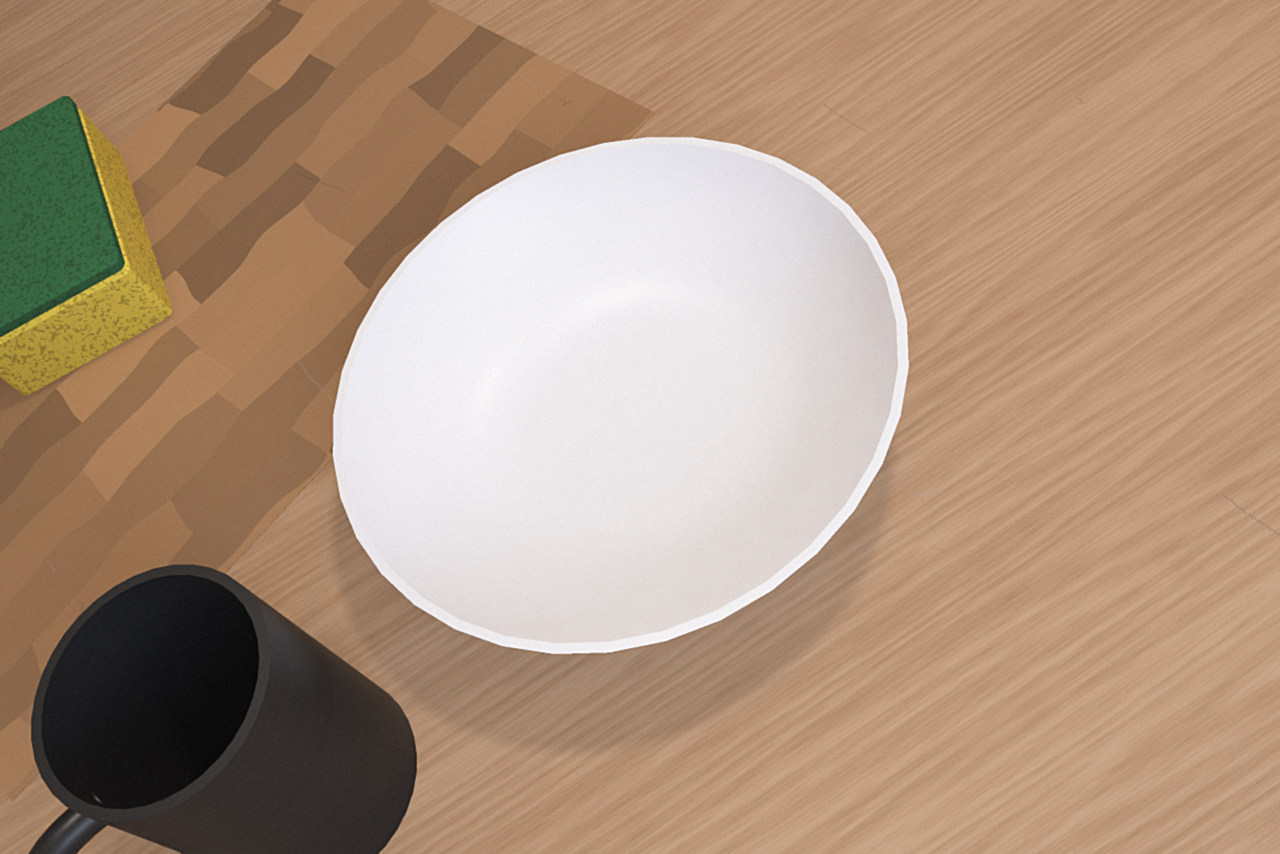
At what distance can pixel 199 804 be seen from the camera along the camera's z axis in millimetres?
324

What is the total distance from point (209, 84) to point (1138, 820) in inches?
18.85

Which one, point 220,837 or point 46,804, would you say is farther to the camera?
point 46,804

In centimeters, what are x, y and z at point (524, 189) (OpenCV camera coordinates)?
(-4.0, -8.3, 46.4)

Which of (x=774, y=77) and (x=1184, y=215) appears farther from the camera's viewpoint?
(x=774, y=77)

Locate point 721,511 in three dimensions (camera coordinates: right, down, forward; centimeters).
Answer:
(2.6, 2.7, 41.8)

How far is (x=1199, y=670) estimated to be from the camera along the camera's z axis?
0.362 metres

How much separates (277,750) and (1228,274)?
0.316 m

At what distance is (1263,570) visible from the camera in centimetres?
37.0

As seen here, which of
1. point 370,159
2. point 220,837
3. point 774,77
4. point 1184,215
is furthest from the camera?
point 370,159

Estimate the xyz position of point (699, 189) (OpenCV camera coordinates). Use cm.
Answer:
(2.0, -8.1, 45.5)

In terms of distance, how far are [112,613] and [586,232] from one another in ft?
0.671

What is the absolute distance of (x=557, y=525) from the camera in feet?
1.416

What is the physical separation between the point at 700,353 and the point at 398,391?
103 mm

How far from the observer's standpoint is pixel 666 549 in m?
0.417

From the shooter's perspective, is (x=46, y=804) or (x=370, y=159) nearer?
(x=46, y=804)

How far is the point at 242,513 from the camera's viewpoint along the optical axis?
472mm

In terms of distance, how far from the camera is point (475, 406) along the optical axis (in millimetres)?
458

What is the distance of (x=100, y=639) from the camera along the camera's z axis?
360 mm

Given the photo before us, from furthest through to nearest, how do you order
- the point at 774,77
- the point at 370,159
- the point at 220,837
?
the point at 370,159 > the point at 774,77 > the point at 220,837

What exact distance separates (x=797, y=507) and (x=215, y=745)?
7.71 inches

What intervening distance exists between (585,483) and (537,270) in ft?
0.275

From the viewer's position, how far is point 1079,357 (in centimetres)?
41.7
